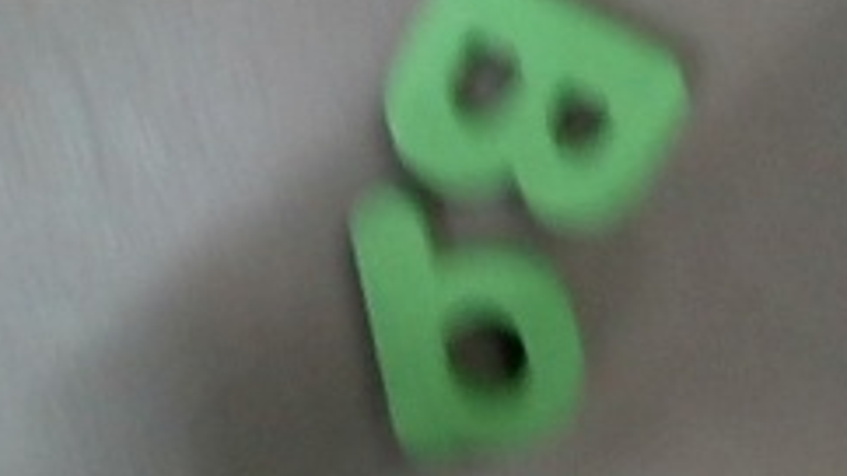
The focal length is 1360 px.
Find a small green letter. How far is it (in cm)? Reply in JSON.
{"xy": [428, 295], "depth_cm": 16.3}
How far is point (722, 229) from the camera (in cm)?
16.7
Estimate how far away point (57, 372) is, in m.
0.178
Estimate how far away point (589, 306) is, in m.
0.171
